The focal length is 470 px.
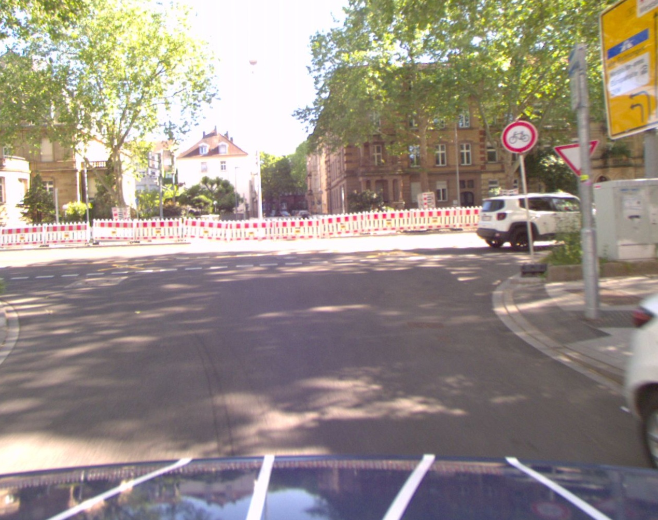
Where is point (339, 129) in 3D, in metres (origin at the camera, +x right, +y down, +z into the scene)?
(0.61, -9.37, 33.41)

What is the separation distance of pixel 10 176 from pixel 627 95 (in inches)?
1755

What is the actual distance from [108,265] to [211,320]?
957 centimetres

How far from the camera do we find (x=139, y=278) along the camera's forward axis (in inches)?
482

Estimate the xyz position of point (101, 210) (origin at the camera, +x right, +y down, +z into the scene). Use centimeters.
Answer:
(-1926, -417, 3754)

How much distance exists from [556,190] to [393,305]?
44.9m

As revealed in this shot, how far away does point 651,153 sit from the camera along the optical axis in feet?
167

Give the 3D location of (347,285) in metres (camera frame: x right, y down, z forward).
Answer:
(0.33, 0.52, 10.12)

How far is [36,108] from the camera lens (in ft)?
107

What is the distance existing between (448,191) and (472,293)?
40.7 metres

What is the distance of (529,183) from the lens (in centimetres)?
4882

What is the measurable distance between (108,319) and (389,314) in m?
4.63

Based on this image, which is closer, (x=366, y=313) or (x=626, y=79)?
(x=366, y=313)

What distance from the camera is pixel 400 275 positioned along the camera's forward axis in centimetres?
1145

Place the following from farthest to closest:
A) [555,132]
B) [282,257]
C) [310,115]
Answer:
[555,132]
[310,115]
[282,257]

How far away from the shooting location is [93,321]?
746 centimetres

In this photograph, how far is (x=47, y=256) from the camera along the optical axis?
18.3 meters

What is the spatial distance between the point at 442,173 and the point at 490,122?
734 centimetres

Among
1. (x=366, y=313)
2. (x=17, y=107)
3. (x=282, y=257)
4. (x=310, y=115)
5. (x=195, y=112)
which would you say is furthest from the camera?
(x=310, y=115)

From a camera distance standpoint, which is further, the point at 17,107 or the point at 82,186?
the point at 82,186

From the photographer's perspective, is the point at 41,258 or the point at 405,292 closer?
the point at 405,292

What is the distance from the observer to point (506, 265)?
12.6 metres

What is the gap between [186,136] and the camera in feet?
118
